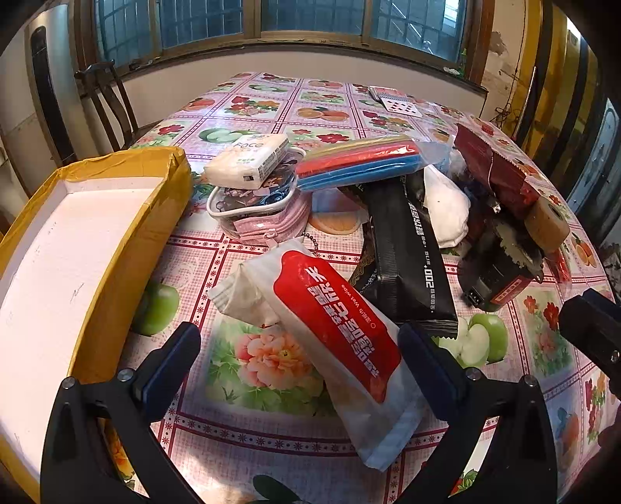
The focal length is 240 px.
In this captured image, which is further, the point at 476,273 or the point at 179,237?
the point at 179,237

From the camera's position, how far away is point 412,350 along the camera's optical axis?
3.22 inches

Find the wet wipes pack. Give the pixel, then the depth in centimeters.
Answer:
(330, 341), 8.5 centimeters

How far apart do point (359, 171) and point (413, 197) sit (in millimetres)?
38

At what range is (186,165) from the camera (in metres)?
0.153

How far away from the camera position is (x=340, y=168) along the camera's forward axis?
125mm

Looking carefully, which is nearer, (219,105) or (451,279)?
(451,279)

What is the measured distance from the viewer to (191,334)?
90 mm

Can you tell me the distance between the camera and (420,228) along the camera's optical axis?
0.112m

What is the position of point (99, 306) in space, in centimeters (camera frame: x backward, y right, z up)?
(-7.9, -9.2, -2.4)

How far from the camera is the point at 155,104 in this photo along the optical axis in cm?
112.0

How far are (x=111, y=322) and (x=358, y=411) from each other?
0.122 m

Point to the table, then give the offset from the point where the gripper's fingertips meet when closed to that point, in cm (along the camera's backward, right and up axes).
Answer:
[272,427], offset (4.3, -1.2, -4.5)

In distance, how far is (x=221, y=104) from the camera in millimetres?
330

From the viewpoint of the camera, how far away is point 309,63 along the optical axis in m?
0.955

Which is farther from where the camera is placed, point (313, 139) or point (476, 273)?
point (313, 139)

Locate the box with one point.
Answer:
[58,271]

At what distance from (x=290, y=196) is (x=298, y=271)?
0.058 m

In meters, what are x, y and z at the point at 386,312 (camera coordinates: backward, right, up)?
(-0.101, 0.040, -0.026)

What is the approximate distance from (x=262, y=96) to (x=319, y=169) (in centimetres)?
35.1
